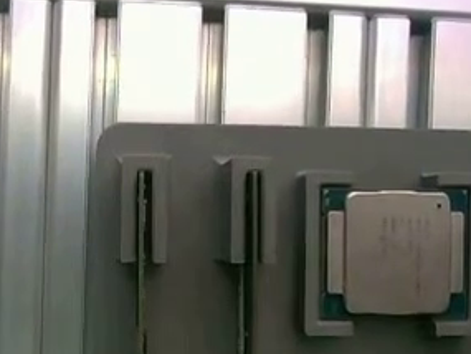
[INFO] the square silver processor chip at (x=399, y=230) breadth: 3.8 cm.
